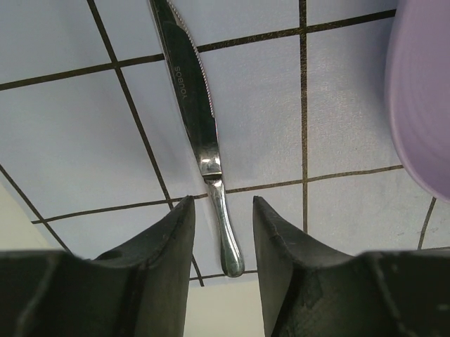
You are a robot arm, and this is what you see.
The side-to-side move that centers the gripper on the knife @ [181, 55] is 1.7 centimetres to the left.
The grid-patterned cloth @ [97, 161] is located 7.3 centimetres from the end effector's fingertips.
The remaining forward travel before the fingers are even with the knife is 3.3 centimetres.
